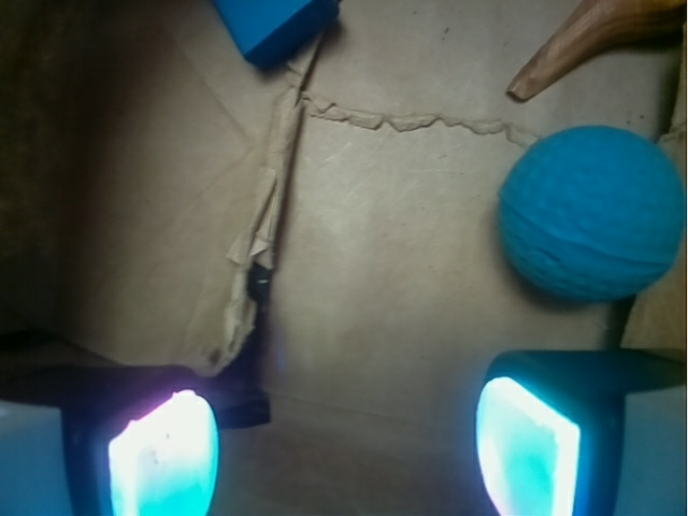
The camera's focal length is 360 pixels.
What's the range from the camera to the blue ball seen at (590, 211) in centimetres?
Answer:
7.0 cm
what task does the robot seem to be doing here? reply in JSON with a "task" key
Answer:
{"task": "probably picking up loose objects from a cardboard surface"}
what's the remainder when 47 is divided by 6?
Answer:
The remainder is 5, since 6 times 7 is 42.
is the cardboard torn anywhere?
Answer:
yes, it's torn
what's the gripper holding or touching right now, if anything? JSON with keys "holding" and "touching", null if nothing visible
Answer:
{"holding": null, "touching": null}
